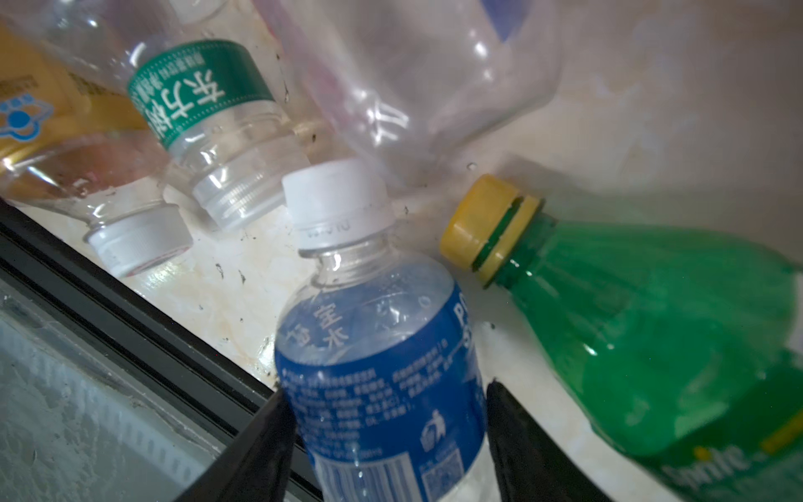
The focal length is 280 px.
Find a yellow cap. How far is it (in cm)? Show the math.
Location: (483, 208)
Edge pixels: (458, 207), (514, 243)
Size in the image = √((514 − 458)² + (243 − 207)²) = 67 px
Physical size ≈ 1.9 cm
Depth = focal length × physical size ÷ size in the image = 280 × 1.9 ÷ 67 = 7.9 cm
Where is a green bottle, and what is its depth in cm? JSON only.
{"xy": [662, 312], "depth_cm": 6.0}
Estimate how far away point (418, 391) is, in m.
0.069
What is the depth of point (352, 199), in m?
0.079
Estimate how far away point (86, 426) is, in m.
0.228
